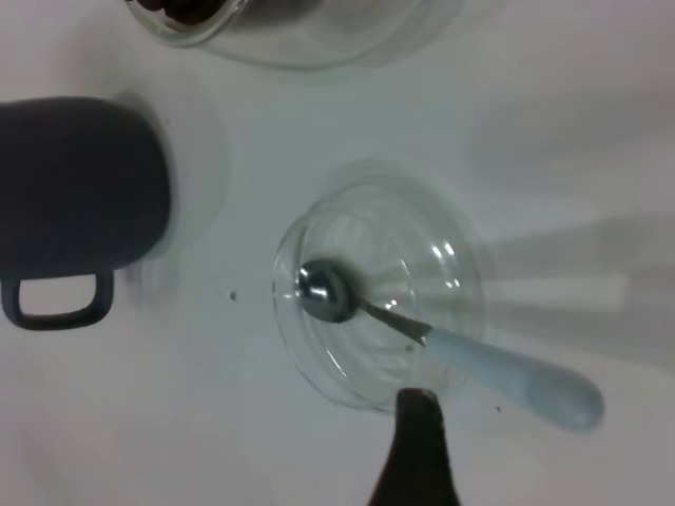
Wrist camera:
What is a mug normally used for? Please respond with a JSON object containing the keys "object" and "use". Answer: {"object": "mug", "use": "holding and drinking beverages"}
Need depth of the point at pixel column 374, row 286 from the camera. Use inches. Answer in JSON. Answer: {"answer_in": 9.7}
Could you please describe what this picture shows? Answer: A spoon with a pale blue handle rests in a clear glass bowl on a white surface, with a dark mug to the left and further clear glassware at the top edge.
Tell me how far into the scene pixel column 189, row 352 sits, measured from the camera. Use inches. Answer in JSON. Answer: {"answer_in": 13.9}
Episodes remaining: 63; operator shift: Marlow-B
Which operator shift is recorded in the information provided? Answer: Marlow-B
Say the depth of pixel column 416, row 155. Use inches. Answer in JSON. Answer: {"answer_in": 8.8}
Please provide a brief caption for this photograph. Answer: Tabletop with assorted kitchenware
